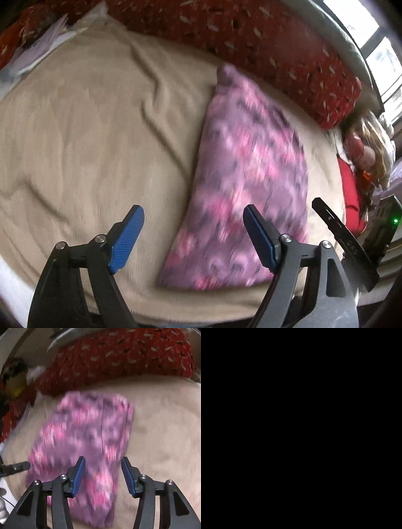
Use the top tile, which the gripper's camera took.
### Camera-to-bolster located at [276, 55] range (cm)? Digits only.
29.5

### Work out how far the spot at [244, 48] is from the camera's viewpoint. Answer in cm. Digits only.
30.3

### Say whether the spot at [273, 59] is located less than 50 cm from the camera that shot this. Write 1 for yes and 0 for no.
1

